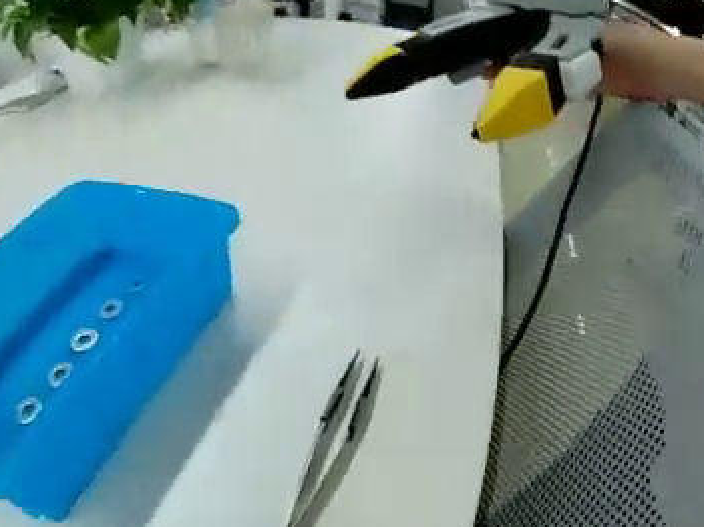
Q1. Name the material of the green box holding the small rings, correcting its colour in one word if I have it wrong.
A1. Blue

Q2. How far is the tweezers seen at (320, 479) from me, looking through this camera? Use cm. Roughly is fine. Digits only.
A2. 16

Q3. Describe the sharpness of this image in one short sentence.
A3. The image is somewhat soft and blurry, with little fine detail.

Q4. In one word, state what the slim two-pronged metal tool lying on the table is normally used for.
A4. Gripping

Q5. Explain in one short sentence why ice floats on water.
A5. Ice floats because it is less dense than liquid water.

